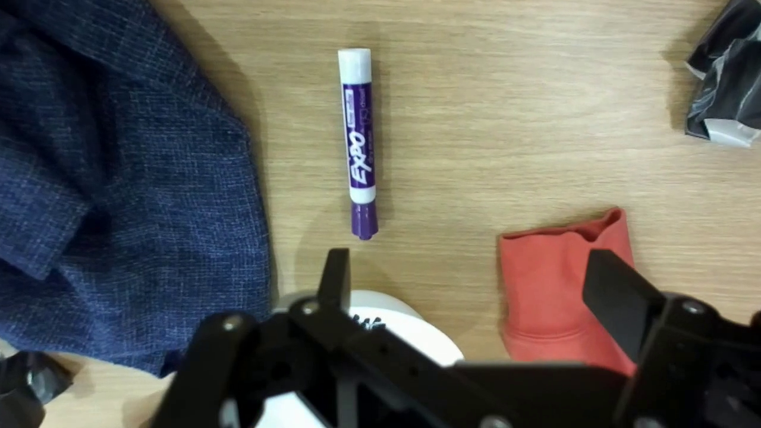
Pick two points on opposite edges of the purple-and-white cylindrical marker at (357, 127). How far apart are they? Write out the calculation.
True span: about 12.0 cm
Opposite edges: (353, 48), (365, 240)
Apparent span = sqrt((365 - 353)^2 + (240 - 48)^2) = 192 px
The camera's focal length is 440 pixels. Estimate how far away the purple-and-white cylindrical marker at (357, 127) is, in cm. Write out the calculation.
Depth = focal length * true span / apparent span = 440 * 12.0 / 192 = 27.5 cm
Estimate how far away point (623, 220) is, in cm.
29.5
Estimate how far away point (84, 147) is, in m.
0.249
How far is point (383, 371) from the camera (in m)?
0.084
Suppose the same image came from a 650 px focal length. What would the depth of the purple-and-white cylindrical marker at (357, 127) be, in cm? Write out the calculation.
Depth = focal length * true span / apparent span = 650 * 12.0 / 192 = 40.6 cm
